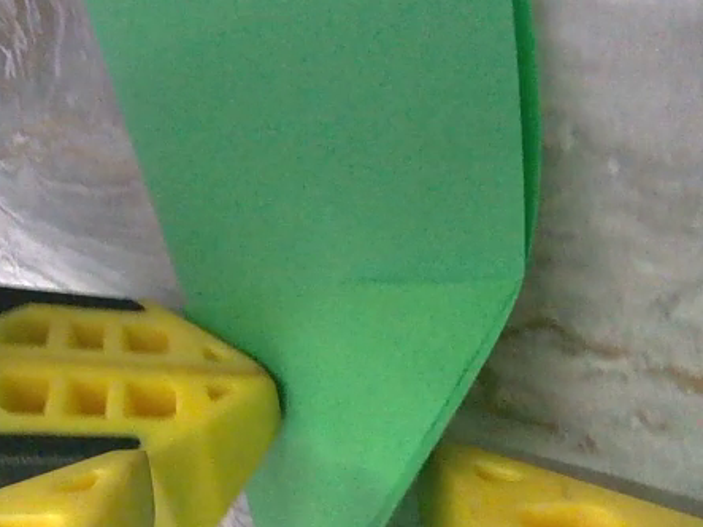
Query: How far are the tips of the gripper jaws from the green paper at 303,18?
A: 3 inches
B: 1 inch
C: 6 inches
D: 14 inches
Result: A
